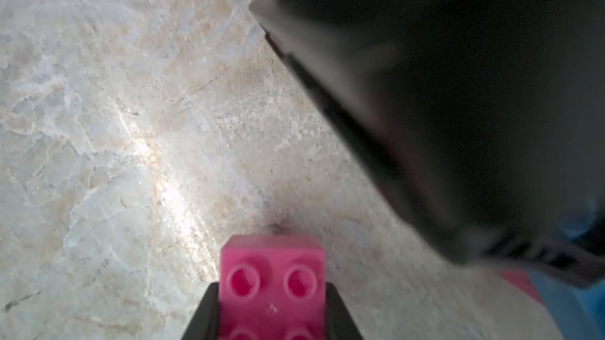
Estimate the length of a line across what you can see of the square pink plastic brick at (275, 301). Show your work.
Actual span ≈ 3.2 cm
Endpoints: (219, 301), (324, 302)
Apparent span = √((324 − 219)² + (302 − 301)²) = 105 px
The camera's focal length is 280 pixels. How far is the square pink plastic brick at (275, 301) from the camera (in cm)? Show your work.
Distance = focal length × actual span ÷ apparent span = 280 × 3.2 ÷ 105 = 8.5 cm
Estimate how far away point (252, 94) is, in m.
0.12
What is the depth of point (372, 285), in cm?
12.2
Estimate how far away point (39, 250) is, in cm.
13.0
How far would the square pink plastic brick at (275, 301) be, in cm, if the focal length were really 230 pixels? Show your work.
Distance = focal length × actual span ÷ apparent span = 230 × 3.2 ÷ 105 = 7.0 cm
